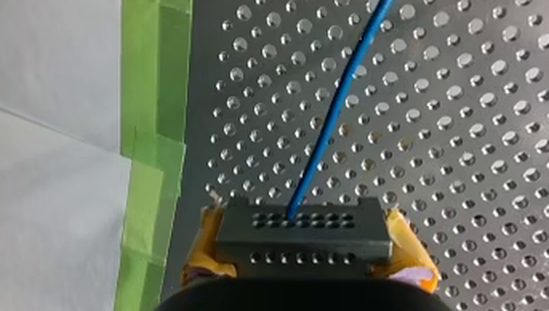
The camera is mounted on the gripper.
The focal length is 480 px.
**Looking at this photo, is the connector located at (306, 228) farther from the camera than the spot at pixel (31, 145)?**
No

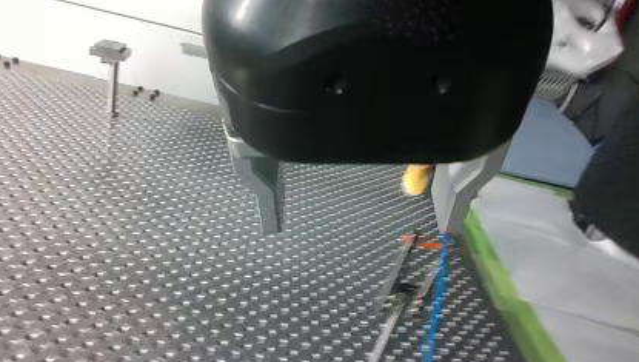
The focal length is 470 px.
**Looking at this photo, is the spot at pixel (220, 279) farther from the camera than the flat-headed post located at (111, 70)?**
No

